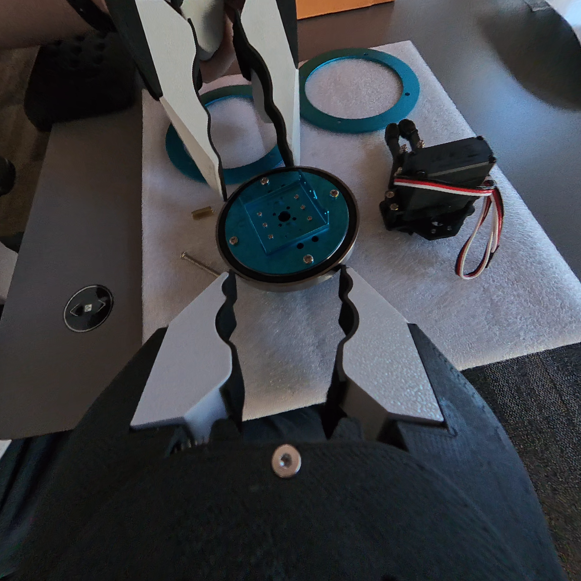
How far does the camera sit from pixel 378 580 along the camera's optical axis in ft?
0.12

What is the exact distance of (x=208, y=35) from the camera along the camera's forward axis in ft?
0.54

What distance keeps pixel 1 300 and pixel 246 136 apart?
0.28m

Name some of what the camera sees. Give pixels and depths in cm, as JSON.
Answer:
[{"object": "round black button", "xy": [88, 308], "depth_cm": 17.2}, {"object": "long screw", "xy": [199, 264], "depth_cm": 17.3}, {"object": "brass standoff", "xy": [200, 214], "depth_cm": 18.5}, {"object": "disc", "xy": [287, 224], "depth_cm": 15.5}, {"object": "grey tabletop", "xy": [78, 220], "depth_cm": 20.1}]

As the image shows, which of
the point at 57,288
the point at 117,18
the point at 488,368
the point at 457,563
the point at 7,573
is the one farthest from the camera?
the point at 488,368

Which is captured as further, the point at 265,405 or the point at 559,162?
the point at 559,162

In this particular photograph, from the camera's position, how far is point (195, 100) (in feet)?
0.47

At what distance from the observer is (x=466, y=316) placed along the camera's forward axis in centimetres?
15.2

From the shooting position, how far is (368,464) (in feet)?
0.16

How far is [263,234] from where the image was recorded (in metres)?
0.15

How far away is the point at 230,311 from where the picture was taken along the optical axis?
10.6 centimetres

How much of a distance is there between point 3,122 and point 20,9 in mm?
1979

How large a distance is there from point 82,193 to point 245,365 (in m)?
0.21

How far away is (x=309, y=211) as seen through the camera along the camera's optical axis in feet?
0.51

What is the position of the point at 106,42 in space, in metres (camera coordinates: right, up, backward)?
(-0.192, 0.257, -0.252)

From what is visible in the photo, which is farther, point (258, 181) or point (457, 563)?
point (258, 181)

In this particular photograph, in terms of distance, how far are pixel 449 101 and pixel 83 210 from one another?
333 mm

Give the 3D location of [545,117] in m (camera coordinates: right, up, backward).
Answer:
(0.214, 0.146, -0.207)
